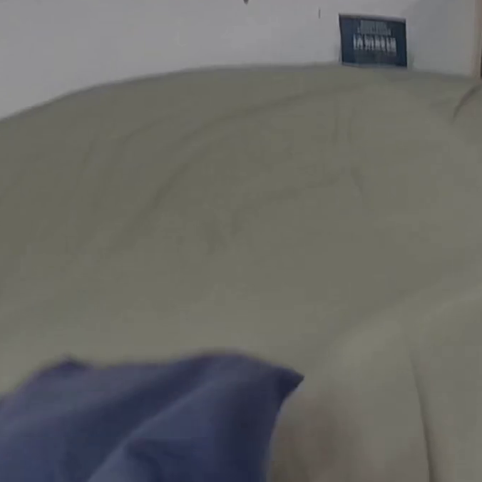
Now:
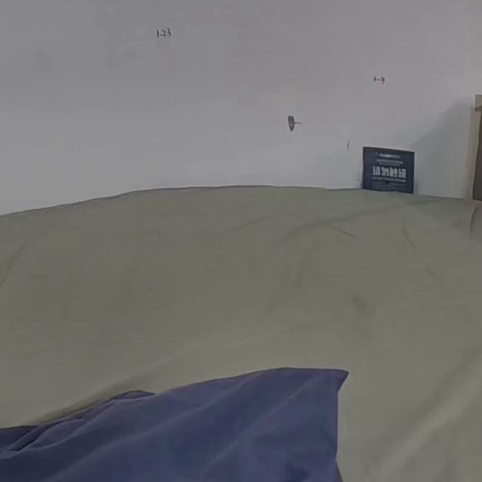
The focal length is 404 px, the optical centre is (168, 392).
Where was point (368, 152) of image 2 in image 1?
[346, 21]
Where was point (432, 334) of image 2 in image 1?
[304, 280]
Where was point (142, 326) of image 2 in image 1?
out of view
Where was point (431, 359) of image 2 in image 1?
[278, 326]
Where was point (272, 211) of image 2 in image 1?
[196, 102]
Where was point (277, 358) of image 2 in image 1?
[62, 334]
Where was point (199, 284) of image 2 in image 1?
[43, 225]
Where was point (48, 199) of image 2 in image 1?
out of view
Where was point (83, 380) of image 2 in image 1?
out of view
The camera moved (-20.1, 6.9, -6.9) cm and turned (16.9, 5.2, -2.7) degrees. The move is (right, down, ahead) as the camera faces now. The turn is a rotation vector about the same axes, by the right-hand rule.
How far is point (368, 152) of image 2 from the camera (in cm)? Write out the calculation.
Same point in image 1: (346, 21)
Lens distortion: too large to triangulate
Estimated depth ≈ 97.4 cm
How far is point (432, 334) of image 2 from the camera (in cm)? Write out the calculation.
Same point in image 1: (304, 280)
Lens distortion: too large to triangulate
Estimated depth ≈ 36.0 cm
